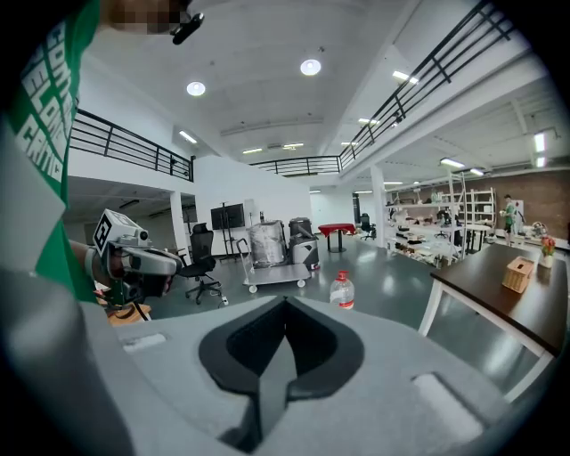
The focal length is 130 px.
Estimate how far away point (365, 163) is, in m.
3.498
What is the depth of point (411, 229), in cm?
285.4
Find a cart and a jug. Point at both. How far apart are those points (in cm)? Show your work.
Cart: at (272, 274), depth ≈ 228.7 cm
Jug: at (340, 291), depth ≈ 122.3 cm
Offset in the image plane ≈ 78.8 cm
Depth offset = 228.7 - 122.3 = 106.4 cm
Straight-line distance = √(offset in the image plane² + depth offset²) = √(78.8² + 106.4²) = 132.4 cm
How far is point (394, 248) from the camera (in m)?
3.198
